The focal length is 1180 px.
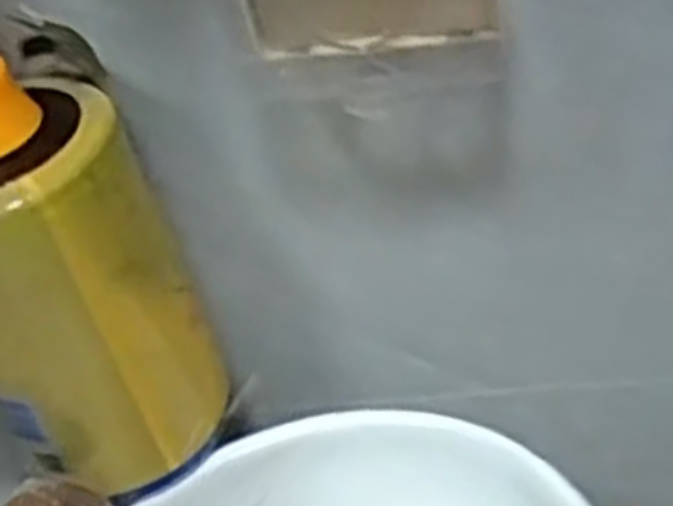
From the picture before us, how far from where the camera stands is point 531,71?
46.7cm

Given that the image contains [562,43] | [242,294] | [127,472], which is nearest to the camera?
[562,43]

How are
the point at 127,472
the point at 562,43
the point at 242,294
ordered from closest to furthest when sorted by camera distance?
the point at 562,43 < the point at 127,472 < the point at 242,294

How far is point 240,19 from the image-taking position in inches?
17.70

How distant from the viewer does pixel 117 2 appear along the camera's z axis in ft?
1.511

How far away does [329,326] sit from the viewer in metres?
0.579

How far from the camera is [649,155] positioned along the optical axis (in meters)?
0.491

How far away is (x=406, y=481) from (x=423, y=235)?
109mm

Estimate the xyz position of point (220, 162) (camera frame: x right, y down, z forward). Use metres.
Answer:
(-0.049, -0.039, 0.513)

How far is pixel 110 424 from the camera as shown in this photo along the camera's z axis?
49.0 centimetres

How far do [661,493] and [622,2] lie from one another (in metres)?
0.316

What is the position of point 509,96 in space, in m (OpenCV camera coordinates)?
(0.071, -0.064, 0.477)

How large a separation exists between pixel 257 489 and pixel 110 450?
0.068 meters

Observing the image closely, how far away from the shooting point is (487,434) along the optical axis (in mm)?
508

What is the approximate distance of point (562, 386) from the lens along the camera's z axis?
0.597m

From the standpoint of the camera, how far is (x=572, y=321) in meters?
0.567

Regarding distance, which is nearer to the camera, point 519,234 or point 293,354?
point 519,234

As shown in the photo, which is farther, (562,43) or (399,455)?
(399,455)

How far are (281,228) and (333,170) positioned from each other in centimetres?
4.4

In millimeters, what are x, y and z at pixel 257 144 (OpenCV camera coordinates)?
(-32, -46, 504)

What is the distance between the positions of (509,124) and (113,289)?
0.170 metres

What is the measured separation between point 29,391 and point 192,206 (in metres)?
0.108
